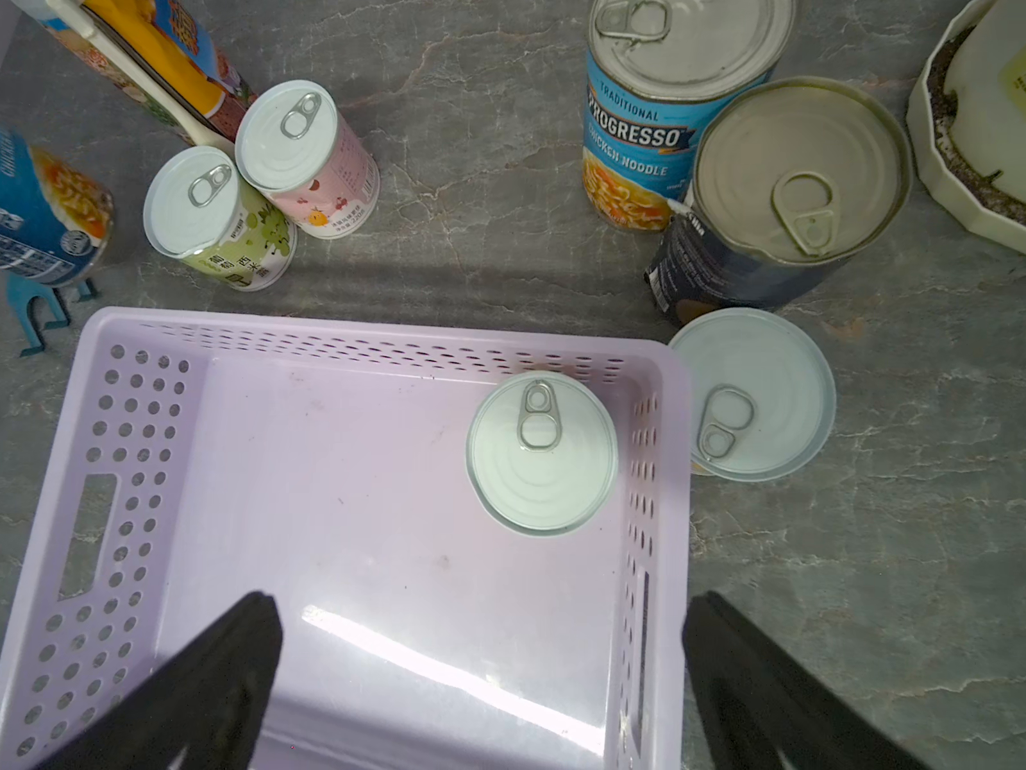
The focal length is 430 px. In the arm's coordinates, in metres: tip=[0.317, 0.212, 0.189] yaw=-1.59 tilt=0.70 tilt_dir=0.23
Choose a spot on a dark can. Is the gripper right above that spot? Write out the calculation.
Dark can: pixel (805, 178)
Going straight down, the gripper lands at: (536, 528)
Gap right in the picture ≈ 0.113 m
Gap up in the picture ≈ 0.135 m
Picture right, in the arm's axes = (cos(yaw), sin(yaw)) = (cos(-1.59), sin(-1.59)) = (-0.019, -1.000)
Picture up, in the arm's axes = (-sin(yaw), cos(yaw)) = (1.000, -0.019)
Move = gap right × picture right + gap up × picture up = 0.113 × (-0.019, -1.000) + 0.135 × (1.000, -0.019) = (0.133, -0.116) m
Goal = tip + move = (0.317, 0.212) + (0.133, -0.116) = (0.450, 0.096) m
Length of the move = √(0.133² + (-0.116)²) = 0.176 m
Lined up (within 0.02 m)? 0.176 ≥ 0.02, so no
